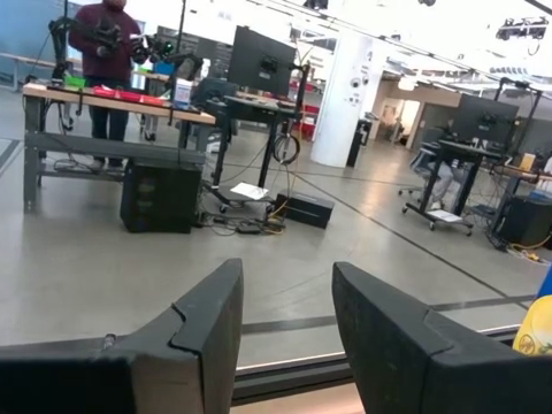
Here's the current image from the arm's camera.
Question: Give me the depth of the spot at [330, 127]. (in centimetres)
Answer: 451.2 centimetres

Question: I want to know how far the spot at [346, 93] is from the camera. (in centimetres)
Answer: 441.7 centimetres

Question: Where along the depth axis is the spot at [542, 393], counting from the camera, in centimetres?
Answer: 4.0 centimetres

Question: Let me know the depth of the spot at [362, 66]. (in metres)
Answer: 4.357 metres

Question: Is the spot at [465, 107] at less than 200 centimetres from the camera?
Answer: No

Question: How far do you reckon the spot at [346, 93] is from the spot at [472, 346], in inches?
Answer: 182.2 inches

